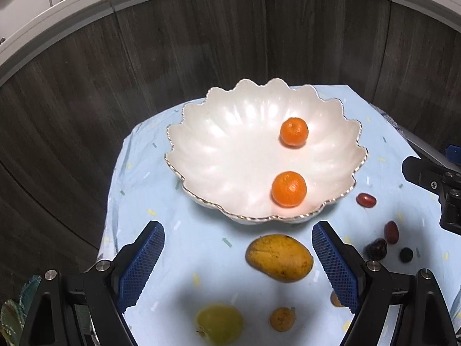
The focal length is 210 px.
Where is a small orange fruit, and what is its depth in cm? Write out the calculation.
Position in the image: (288, 190)
Edge pixels: (289, 171), (289, 207)
Size in pixels = 207 − 171 = 36 px
Actual size ≈ 4.4 cm
Depth = focal length × actual size ÷ size in pixels = 210 × 4.4 ÷ 36 = 25.7 cm
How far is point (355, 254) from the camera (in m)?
0.076
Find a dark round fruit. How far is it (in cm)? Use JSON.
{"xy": [390, 230], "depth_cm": 21.0}
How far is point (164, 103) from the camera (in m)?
0.497
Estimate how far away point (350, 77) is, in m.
0.465
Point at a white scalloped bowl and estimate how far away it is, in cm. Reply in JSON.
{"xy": [228, 154], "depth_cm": 33.6}
